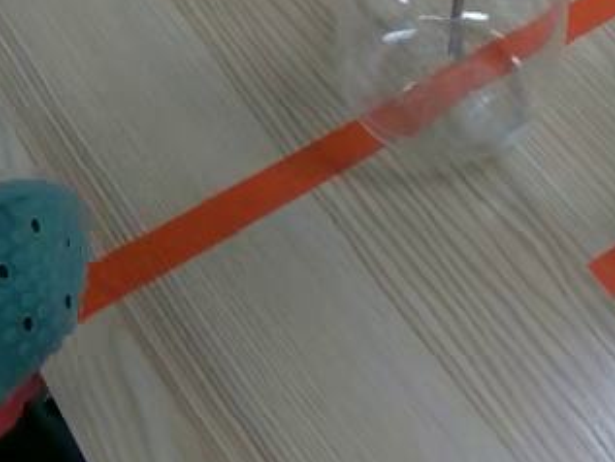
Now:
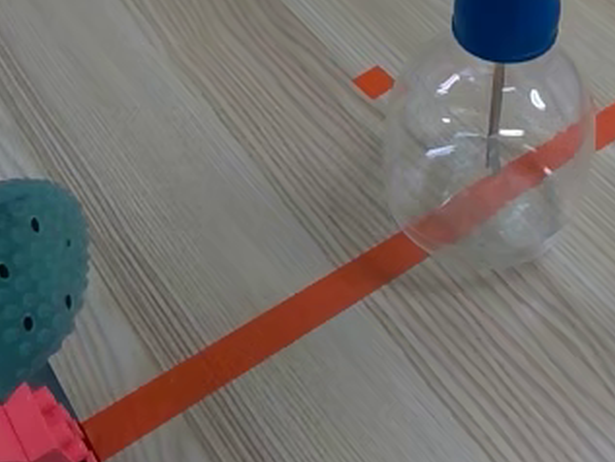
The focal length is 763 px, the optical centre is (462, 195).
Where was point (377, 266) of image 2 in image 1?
[328, 156]
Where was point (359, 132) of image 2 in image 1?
[316, 10]
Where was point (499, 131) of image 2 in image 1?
[463, 13]
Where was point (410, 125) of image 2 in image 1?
[368, 3]
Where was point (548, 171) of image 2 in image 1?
[516, 61]
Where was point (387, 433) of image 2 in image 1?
[331, 330]
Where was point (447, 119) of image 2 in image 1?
out of view
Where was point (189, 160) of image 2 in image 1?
[128, 33]
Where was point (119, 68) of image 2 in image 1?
out of view
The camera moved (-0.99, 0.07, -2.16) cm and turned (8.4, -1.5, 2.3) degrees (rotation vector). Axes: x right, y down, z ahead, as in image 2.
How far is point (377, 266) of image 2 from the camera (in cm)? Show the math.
Same point in image 1: (328, 156)
Lens distortion: small
With the camera's turn undone = (328, 156) rotated by (-8.4, 1.5, -2.3) degrees = (349, 273)
Shift in x = 349 − 377 = -28 px
Pixels from centre = 349 − 462 = -113 px
Depth = (focal length × move right − pixels from centre × move ahead) / shift = (763 × (-0.99) − (-113) × (-2.16)) / (-28) = (-755.37 − 244.08) / (-28) = -999.45 / (-28) = 35.7 cm
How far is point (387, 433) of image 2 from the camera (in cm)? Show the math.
Same point in image 1: (331, 330)
Lens distortion: small
With the camera's turn undone = (331, 330) rotated by (-8.4, 1.5, -2.3) degrees = (355, 453)
Shift in x = 355 − 387 = -32 px
Pixels from centre = 355 − 462 = -107 px
Depth = (focal length × move right − pixels from centre × move ahead) / shift = (763 × (-0.99) − (-107) × (-2.16)) / (-32) = (-755.37 − 231.12) / (-32) = -986.49 / (-32) = 30.8 cm
